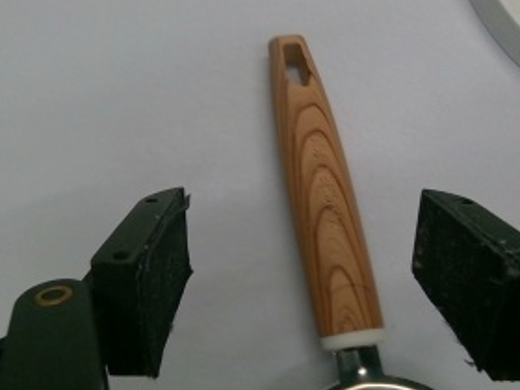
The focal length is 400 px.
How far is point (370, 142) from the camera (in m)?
0.17
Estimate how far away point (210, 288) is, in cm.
14.5
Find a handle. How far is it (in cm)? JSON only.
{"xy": [335, 253], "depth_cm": 12.9}
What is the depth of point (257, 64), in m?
0.17
